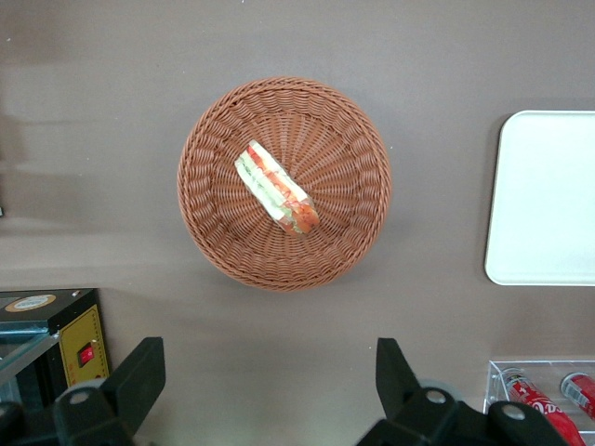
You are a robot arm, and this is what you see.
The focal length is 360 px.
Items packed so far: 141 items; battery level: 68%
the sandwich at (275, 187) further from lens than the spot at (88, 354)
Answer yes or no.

no

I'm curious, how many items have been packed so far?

141 items

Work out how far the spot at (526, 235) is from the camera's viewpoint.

about 0.558 metres

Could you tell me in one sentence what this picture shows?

A wrapped sandwich lies in a round woven basket on a grey surface, with a white tray, red cans and a black and yellow machine around it.

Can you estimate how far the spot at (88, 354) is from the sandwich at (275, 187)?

about 0.391 metres

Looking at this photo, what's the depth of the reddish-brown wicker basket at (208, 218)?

about 0.531 metres

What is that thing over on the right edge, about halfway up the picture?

A white rectangular tray

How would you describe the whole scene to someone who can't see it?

Seen from above, a grey surface holds a round brown wicker basket with a wrapped sandwich in it, and a white tray sits partly in view to the right. A black and yellow machine with a red switch is at the lower left, and red cans sit in a clear container at the lower right. Black gripper fingers poke in from the bottom edge.

